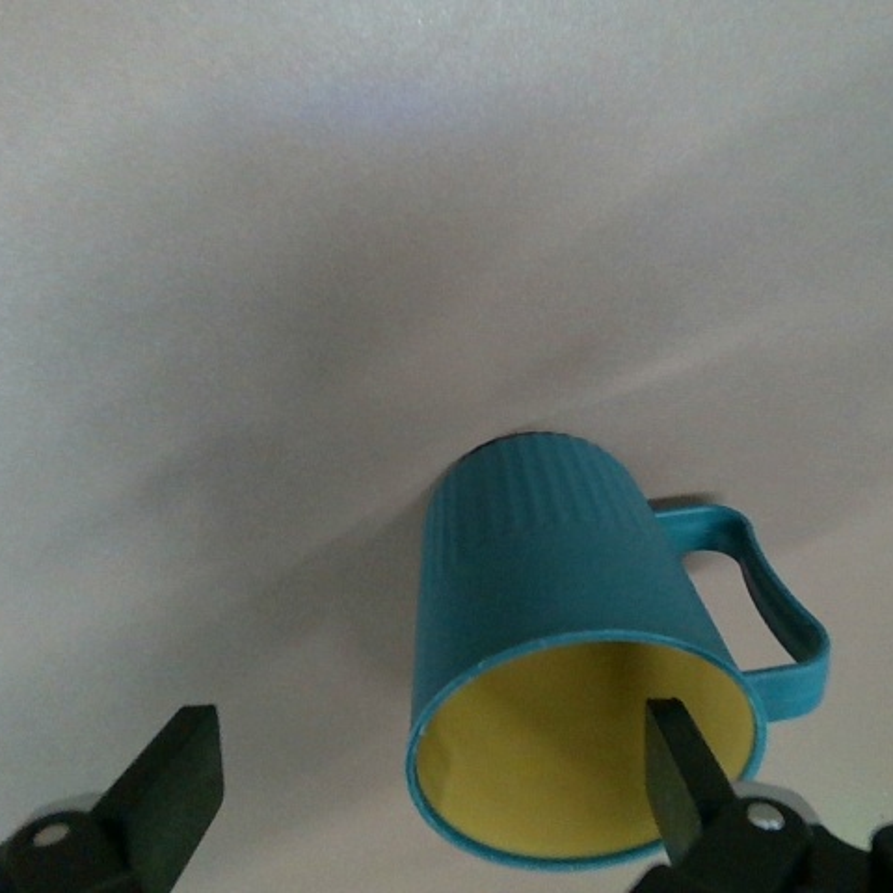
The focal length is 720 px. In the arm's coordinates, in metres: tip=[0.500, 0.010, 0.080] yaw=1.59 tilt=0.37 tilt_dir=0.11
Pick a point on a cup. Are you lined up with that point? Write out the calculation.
Cup: at (564, 614)
Spot straight below the gripper: (437, 691)
Gap right in the image: about 0.028 m
Gap up in the image: about 0.024 m
Image right, in the arm's axes = (cos(yaw), sin(yaw)) = (cos(1.59), sin(1.59)) = (-0.019, 1.000)
Image up, in the arm's axes = (-sin(yaw), cos(yaw)) = (-1.000, -0.019)
Move = gap right * image right + gap up * image up = 0.028 * (-0.019, 1.000) + 0.024 * (-1.000, -0.019) = (-0.025, 0.028) m
New position = tip + move = (0.500, 0.010) + (-0.025, 0.028) = (0.475, 0.038) m
Length of the move = sqrt((-0.025)^2 + 0.028^2) = 0.038 m
Lined up (within 0.02 m)? 0.038 >= 0.02, so no
